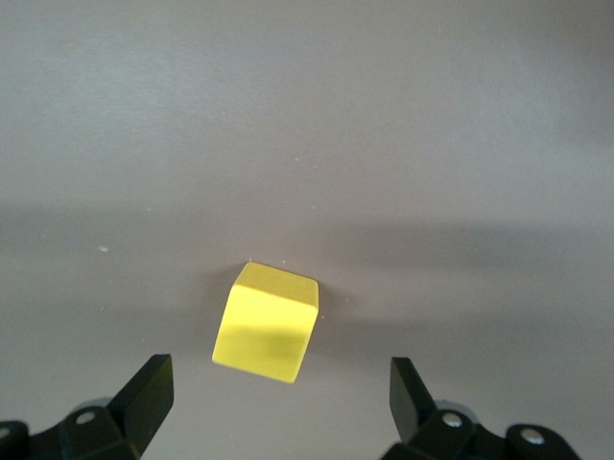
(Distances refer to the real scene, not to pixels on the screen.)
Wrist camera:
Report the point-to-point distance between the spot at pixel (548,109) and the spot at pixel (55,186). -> 31.7 cm.
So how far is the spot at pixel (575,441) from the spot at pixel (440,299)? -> 15.4 cm.
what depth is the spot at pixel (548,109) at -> 22.8 cm.
